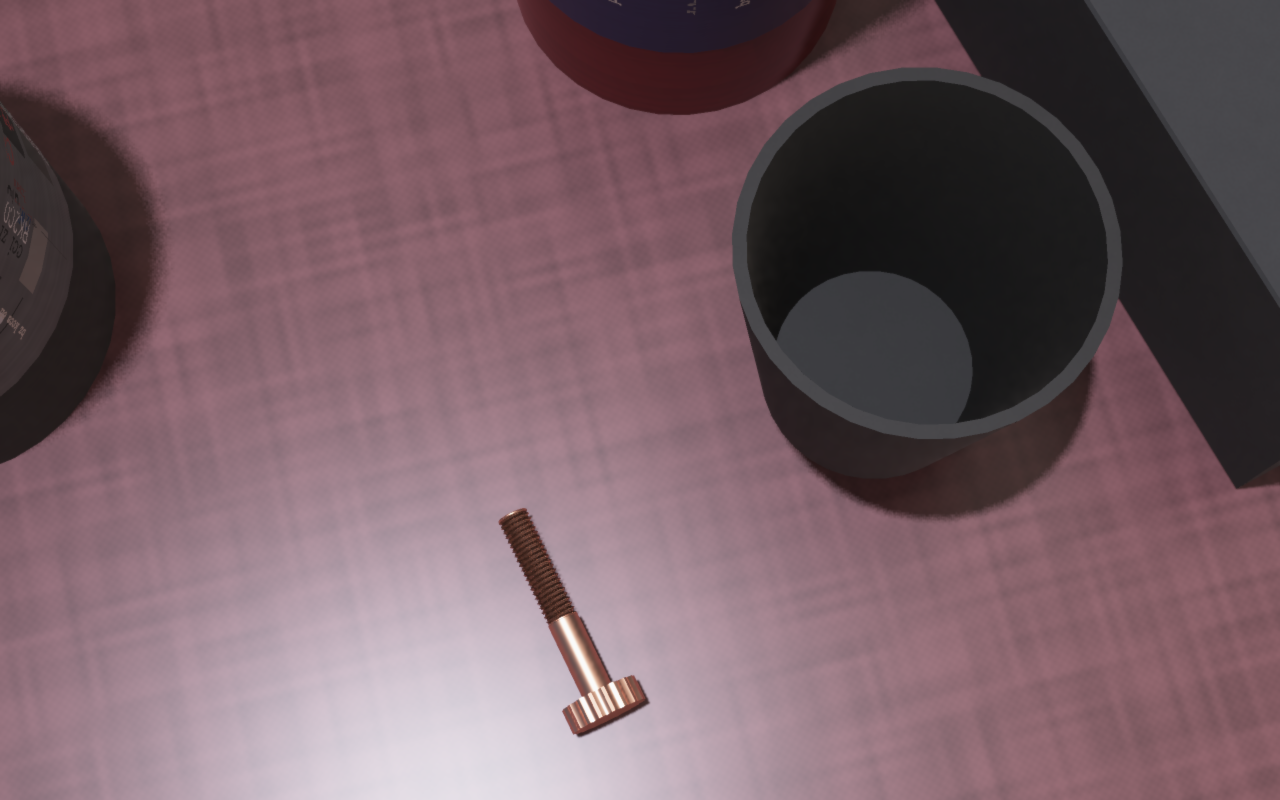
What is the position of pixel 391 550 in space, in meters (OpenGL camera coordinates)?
(-0.062, -0.037, -0.492)

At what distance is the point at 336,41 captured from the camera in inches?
20.63

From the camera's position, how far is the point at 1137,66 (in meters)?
0.436

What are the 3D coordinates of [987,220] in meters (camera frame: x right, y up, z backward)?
(0.080, 0.041, -0.459)

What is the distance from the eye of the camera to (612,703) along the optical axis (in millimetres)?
464

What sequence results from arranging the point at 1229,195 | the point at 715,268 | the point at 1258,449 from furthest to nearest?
the point at 715,268 > the point at 1258,449 > the point at 1229,195

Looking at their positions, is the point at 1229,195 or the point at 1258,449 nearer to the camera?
the point at 1229,195

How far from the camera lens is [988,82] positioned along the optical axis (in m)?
0.416

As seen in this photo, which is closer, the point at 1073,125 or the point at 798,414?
the point at 798,414

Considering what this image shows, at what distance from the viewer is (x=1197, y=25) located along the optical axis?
0.438 meters

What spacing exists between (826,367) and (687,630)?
2.94 inches

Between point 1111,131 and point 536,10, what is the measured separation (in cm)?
14.6

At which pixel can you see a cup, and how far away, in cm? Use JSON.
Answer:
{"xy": [920, 267], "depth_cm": 49.7}

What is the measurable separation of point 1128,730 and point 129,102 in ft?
0.984

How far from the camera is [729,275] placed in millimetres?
509

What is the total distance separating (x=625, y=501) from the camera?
0.495 metres

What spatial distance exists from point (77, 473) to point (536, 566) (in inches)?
4.68

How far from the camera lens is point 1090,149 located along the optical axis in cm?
47.7
